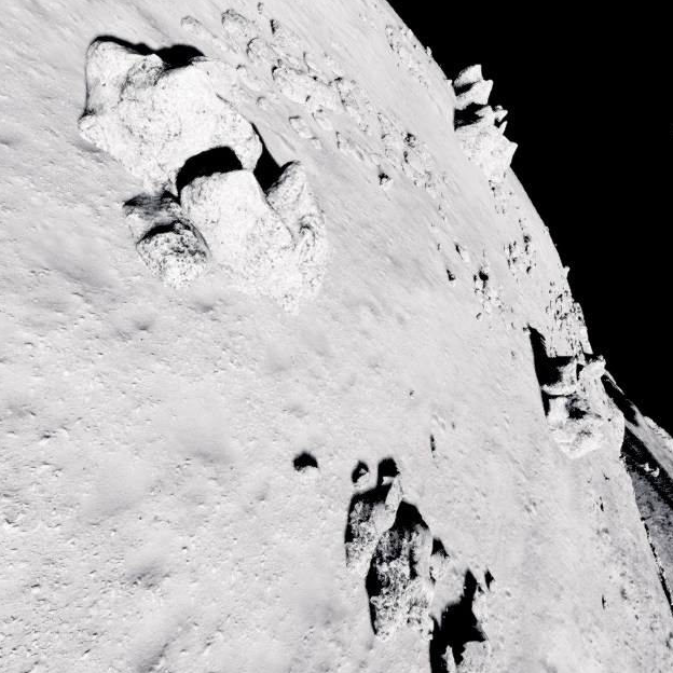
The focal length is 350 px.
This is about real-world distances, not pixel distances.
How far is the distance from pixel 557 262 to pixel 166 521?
5650cm

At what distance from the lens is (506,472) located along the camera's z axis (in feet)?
50.7

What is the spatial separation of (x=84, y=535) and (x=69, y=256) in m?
4.75

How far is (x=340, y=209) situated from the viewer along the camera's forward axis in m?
13.5

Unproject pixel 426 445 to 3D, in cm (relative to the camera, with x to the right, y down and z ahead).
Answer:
(311, 379, 1194)

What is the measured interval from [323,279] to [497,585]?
39.3 ft

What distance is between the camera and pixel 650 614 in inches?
871

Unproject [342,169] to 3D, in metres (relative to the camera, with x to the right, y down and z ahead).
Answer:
(0.25, -7.05, 14.67)

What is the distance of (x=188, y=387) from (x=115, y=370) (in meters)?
1.30

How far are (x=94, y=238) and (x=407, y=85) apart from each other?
24.7 meters

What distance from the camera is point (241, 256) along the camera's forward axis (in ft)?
26.8

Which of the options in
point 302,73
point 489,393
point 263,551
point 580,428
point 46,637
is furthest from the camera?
point 580,428

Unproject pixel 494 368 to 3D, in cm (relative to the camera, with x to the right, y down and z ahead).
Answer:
(859, 174, 1884)

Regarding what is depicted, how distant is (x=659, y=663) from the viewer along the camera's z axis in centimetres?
1951

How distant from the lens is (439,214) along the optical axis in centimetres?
2036

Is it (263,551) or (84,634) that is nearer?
(84,634)

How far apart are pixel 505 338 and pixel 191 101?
67.0 ft

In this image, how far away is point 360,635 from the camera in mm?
7494

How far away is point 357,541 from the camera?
8.19 m

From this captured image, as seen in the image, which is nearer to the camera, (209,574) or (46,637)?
(46,637)

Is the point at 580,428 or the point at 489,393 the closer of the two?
the point at 489,393

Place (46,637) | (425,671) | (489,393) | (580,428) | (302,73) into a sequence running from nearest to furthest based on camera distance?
(46,637) → (425,671) → (302,73) → (489,393) → (580,428)

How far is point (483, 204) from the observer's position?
27133 millimetres
